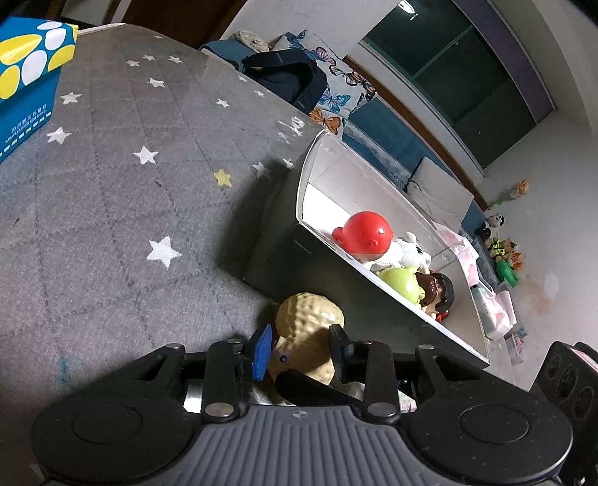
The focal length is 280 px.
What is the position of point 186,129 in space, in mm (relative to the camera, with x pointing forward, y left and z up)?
(255, 123, 143)

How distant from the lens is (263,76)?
102.0cm

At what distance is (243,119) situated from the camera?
340mm

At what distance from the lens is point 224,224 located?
221mm

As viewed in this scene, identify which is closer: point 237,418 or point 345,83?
point 237,418

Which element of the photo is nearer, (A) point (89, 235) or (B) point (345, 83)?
(A) point (89, 235)

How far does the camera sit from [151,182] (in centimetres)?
19.3

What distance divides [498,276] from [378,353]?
95.45 inches

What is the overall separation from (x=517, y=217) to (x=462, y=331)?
8.591ft

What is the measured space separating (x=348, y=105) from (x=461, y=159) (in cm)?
170.5

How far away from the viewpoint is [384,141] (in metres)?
1.787

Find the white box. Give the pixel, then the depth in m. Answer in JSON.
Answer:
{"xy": [304, 179], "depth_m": 0.190}

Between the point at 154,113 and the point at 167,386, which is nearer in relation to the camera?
the point at 167,386

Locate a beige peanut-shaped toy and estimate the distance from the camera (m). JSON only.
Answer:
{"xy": [310, 329], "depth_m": 0.160}

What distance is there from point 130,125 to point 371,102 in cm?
178.7

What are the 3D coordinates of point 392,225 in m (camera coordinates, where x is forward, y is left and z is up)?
(0.366, -0.125, 0.050)

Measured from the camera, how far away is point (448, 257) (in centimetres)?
38.5

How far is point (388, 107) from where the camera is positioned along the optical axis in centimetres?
179.8

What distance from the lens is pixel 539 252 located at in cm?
176.0
